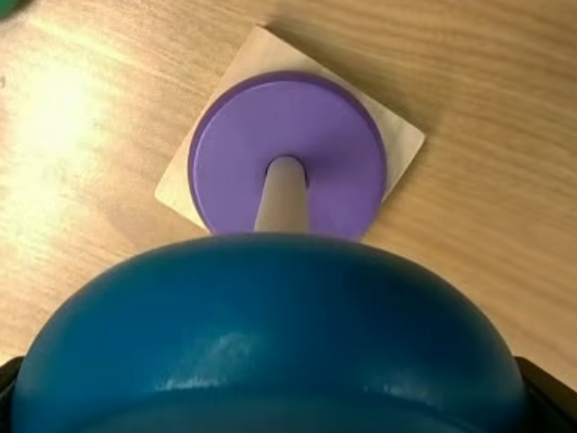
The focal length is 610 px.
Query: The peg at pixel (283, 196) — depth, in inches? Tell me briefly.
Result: That's 7 in.
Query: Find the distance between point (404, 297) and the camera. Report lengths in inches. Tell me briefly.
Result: It's about 3 in away.
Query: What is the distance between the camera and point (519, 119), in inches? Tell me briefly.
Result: It's roughly 10 in from the lens.
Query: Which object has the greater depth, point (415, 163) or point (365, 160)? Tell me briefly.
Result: Point (415, 163) is farther.
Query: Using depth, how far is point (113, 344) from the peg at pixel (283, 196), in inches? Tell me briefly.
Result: Best guess: 5 in.
